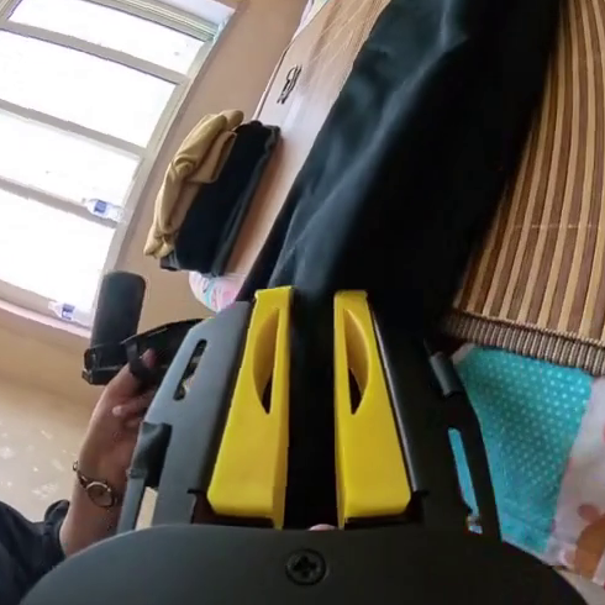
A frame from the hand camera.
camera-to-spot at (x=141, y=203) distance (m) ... 1.4
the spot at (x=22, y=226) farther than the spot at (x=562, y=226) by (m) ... 1.3
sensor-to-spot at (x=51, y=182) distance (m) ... 1.4
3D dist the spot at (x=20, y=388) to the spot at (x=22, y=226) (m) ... 0.8
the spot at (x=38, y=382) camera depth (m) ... 1.3
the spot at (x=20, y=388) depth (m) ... 1.2
